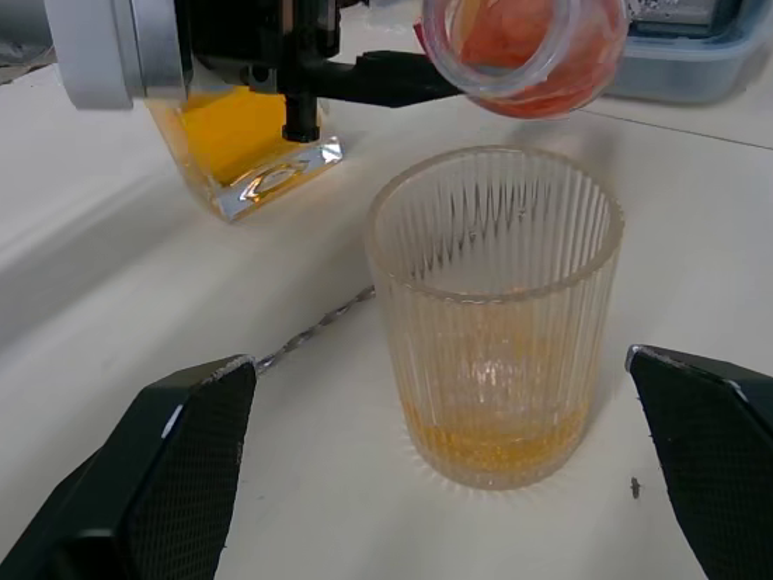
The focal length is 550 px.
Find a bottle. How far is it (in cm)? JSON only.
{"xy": [528, 55], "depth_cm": 19.5}
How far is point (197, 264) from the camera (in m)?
0.30
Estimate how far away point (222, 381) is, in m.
0.08
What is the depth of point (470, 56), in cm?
19.7
